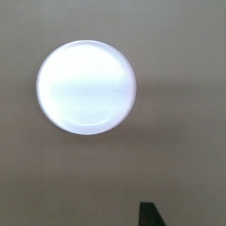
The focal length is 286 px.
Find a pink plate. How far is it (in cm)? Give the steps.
Position in the image: (87, 86)
Endpoints: (36, 87), (136, 87)
Span in pixels = 136 − 36 = 100 px
True span ≈ 19.2 cm
Distance from the camera = focal length × true span ÷ span in pixels = 286 × 19.2 ÷ 100 = 54.9 cm
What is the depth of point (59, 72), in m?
0.560
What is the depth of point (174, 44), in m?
0.527
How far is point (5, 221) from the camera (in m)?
0.663
